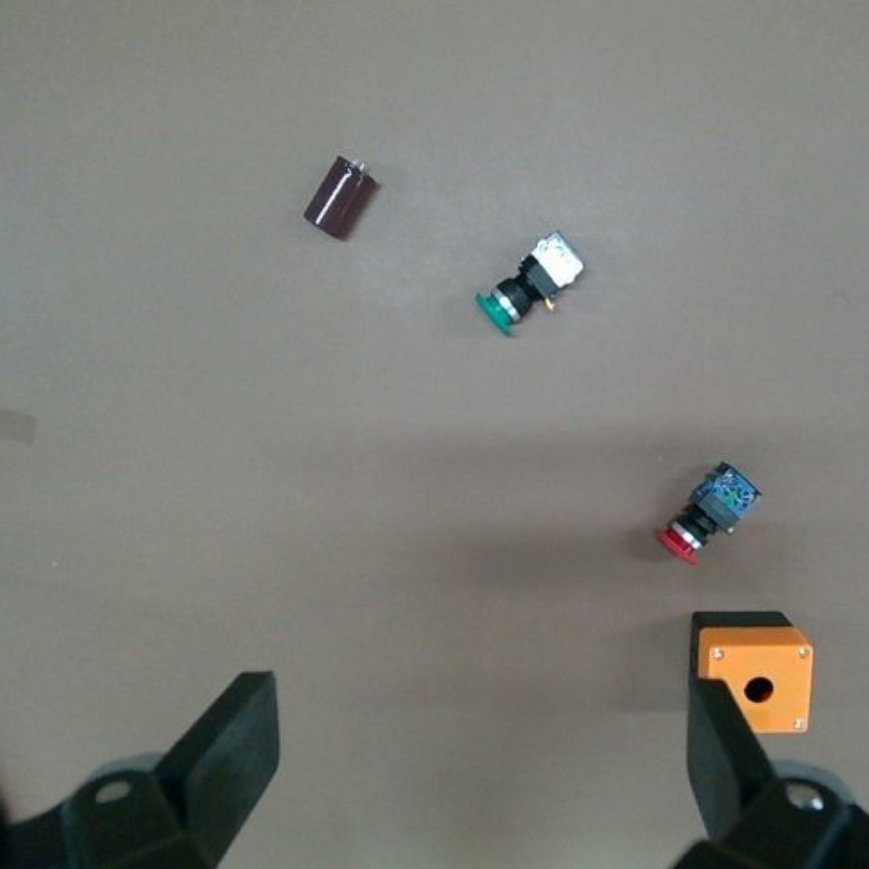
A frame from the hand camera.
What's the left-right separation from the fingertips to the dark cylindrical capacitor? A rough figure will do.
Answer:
120 millimetres to the left
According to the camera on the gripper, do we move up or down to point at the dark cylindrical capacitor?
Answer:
up
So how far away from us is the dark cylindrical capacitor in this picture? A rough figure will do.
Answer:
498 millimetres
